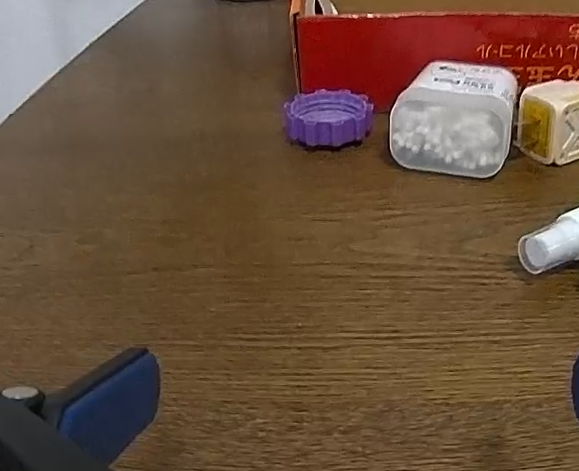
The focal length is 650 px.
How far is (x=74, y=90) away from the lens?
0.523 m

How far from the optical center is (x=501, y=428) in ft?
0.698

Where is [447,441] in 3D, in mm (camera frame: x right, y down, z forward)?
(53, 72, 212)

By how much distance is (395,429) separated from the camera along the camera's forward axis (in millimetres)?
219

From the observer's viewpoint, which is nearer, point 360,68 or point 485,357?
point 485,357

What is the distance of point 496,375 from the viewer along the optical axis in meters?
0.234

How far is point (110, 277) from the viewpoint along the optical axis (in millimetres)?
304

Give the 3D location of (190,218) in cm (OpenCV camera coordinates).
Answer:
(-5.3, -0.9, 34.2)

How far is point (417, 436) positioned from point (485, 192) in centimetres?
16.9

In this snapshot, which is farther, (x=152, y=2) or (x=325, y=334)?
(x=152, y=2)

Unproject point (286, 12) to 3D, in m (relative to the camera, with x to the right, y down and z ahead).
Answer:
(-0.007, -0.238, 0.669)

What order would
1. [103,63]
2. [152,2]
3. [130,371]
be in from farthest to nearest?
[152,2] > [103,63] > [130,371]

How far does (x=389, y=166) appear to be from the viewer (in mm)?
374

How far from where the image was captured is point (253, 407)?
23.4 centimetres

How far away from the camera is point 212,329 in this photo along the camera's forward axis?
0.271 metres

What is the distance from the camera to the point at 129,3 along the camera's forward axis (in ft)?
2.835

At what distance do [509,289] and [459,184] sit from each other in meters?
0.093

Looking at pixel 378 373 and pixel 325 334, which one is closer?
pixel 378 373

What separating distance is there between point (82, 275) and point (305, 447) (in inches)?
5.92

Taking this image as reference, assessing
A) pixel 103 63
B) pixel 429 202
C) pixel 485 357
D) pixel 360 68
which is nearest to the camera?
pixel 485 357

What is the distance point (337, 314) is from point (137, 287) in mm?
95

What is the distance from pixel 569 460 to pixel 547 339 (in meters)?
0.061

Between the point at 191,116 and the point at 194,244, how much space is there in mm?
163
